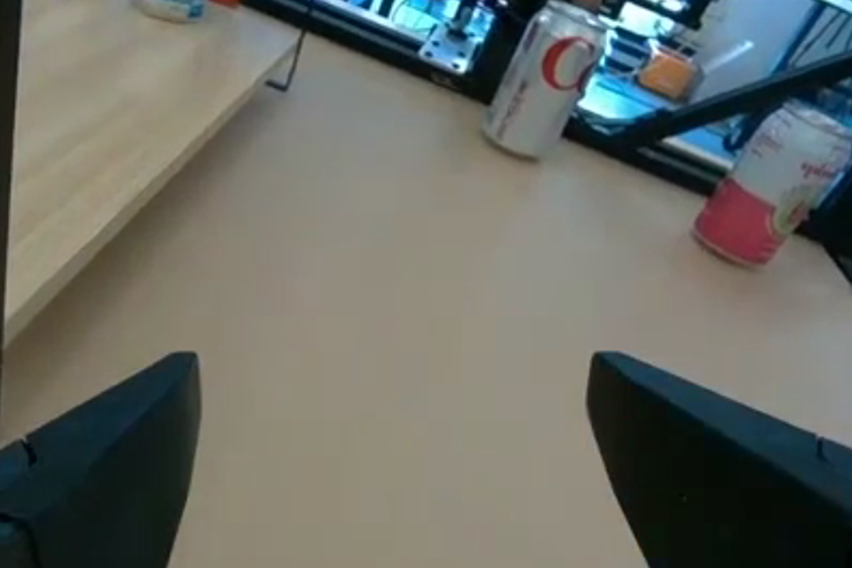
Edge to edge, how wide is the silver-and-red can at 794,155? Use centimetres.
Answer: 6.7cm
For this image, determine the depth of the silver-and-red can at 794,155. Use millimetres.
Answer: 517mm
